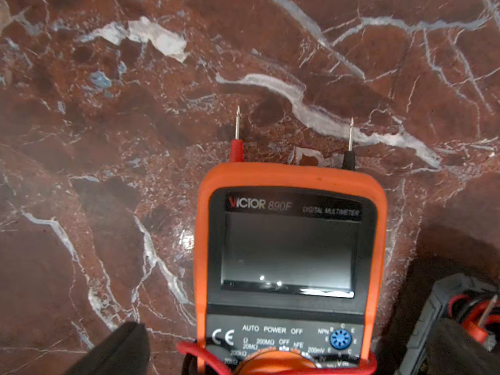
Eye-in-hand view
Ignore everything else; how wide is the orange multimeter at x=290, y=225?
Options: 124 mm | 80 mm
80 mm

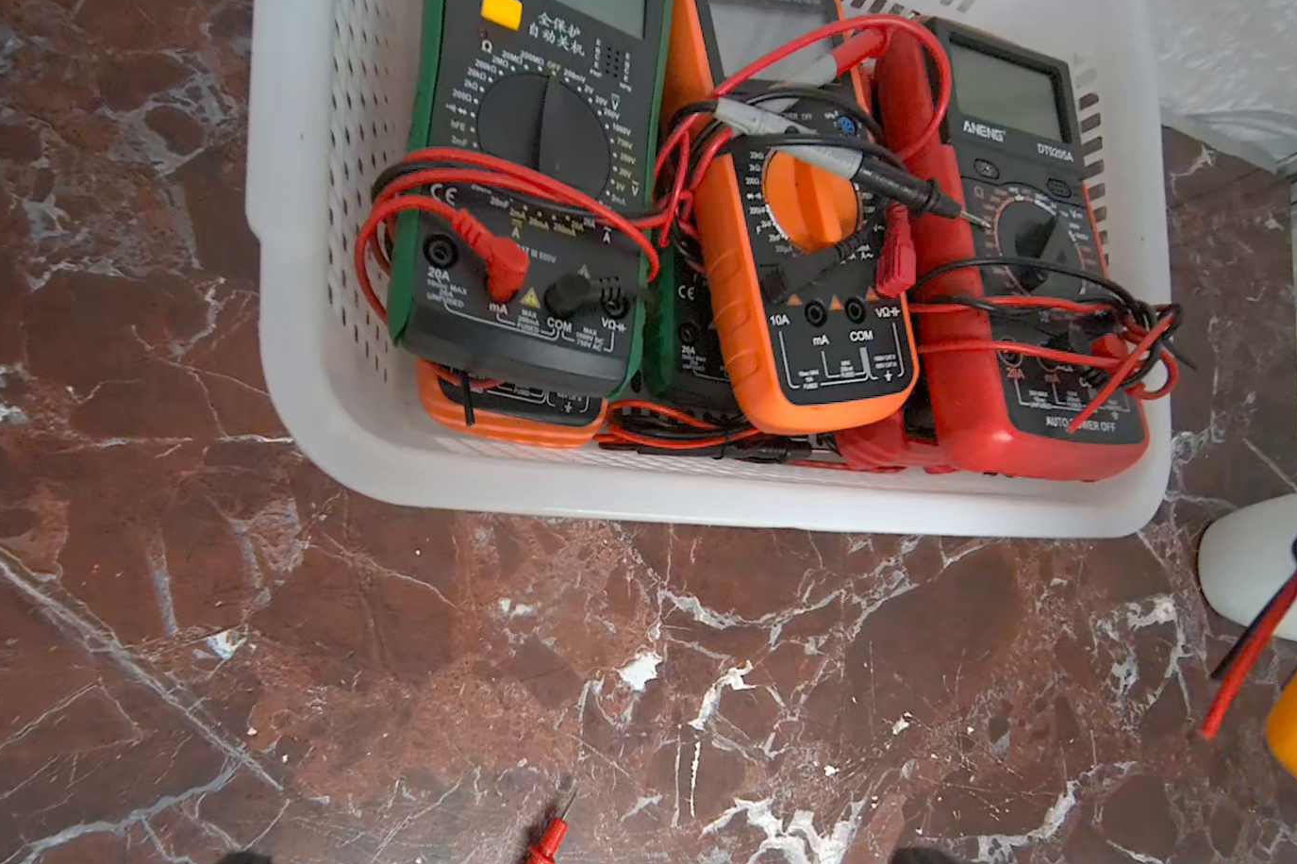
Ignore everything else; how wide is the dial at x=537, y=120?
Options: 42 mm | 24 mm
42 mm

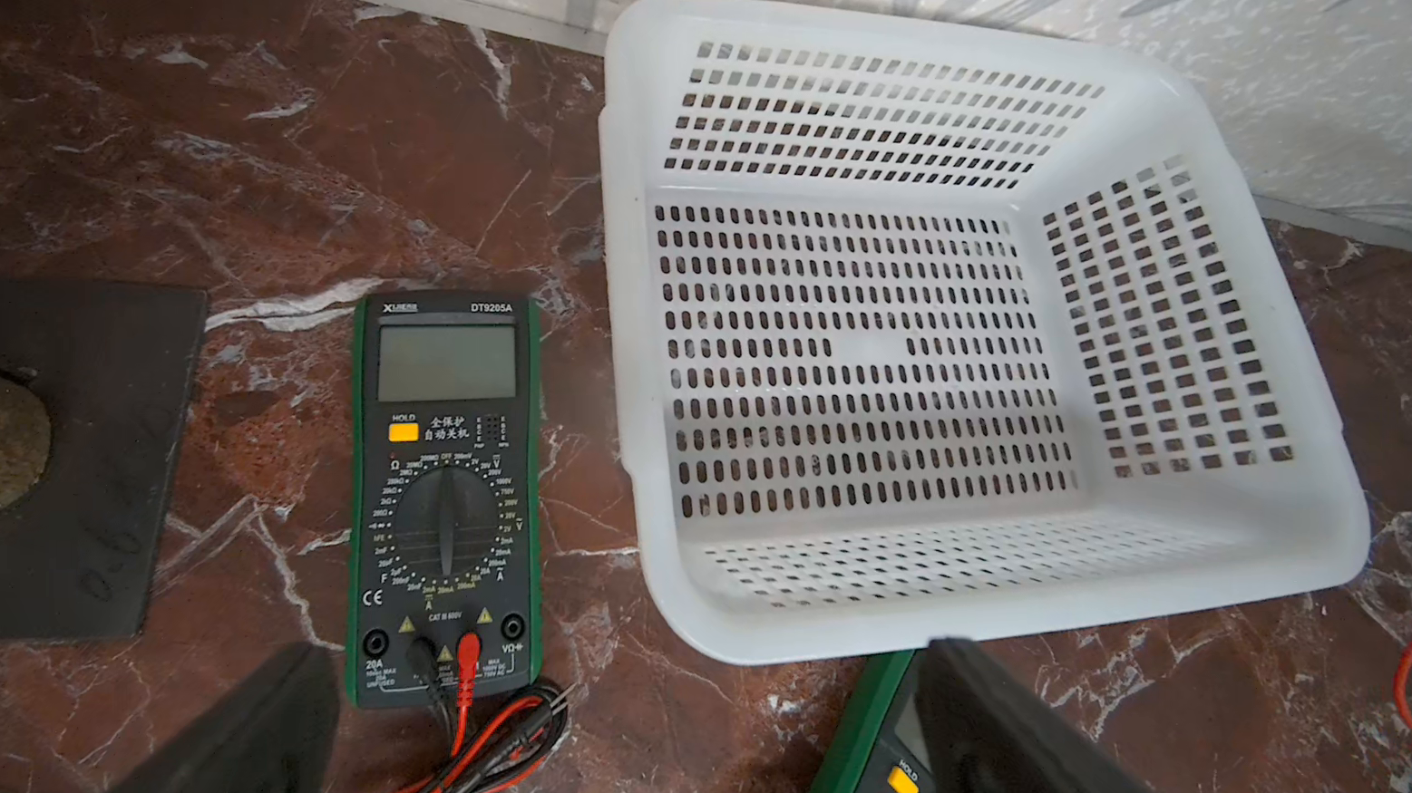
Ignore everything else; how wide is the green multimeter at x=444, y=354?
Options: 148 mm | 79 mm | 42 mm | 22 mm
79 mm

